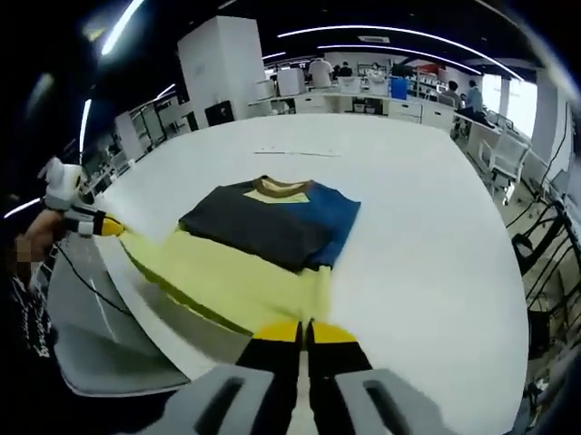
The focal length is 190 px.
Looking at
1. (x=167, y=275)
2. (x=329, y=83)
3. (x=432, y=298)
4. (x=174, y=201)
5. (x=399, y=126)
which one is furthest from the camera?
(x=329, y=83)

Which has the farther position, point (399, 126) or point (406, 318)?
point (399, 126)

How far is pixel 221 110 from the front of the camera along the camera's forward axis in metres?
2.136

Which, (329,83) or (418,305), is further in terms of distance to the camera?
(329,83)

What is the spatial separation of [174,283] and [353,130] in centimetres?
75.3

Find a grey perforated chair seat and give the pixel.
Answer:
(91, 336)

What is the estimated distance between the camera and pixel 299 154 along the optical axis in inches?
20.97

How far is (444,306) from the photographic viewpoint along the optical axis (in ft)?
0.597

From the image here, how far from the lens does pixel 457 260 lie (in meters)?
0.222

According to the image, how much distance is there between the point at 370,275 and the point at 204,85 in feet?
10.964

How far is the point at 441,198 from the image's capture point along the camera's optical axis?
32.7cm

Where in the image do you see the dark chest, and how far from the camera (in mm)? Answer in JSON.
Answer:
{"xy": [262, 227], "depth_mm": 319}

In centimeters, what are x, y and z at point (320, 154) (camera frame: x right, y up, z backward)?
(5.7, 22.4, -51.5)

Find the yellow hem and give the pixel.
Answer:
[227,276]

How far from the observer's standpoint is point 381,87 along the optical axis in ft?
5.321

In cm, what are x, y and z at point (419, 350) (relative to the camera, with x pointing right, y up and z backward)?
(13.5, -13.3, -15.4)

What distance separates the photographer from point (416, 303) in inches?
7.73

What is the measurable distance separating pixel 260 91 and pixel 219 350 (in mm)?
2817

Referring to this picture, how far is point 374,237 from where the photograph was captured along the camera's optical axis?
11.01 inches

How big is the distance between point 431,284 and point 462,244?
11.6 centimetres
